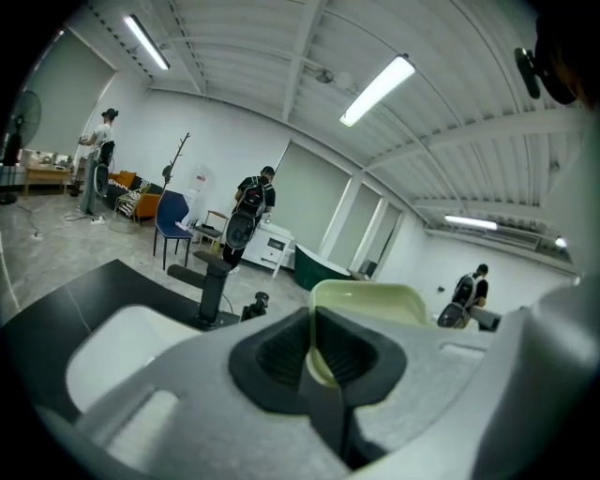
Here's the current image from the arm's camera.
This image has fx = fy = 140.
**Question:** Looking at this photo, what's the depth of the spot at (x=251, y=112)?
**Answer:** 2157 millimetres

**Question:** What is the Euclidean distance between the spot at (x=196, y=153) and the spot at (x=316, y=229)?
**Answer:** 2878 millimetres

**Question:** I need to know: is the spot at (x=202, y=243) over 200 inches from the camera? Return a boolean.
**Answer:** false

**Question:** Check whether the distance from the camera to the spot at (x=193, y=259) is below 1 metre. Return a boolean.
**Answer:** false

